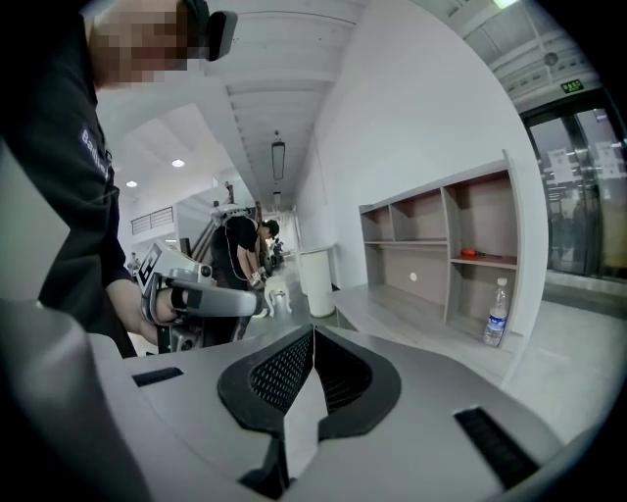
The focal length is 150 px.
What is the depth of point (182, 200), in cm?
205.7
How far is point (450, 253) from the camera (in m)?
0.40
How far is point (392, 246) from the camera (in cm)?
87.1
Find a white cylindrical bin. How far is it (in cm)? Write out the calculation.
Pixel: (314, 262)
Edges: (301, 283), (330, 281)
Span in the image = √((330 − 301)² + (283 − 281)²) = 29 px
Physical span ≈ 29.4 cm
Depth = focal length × physical span ÷ span in the image = 150 × 29.4 ÷ 29 = 152.1 cm
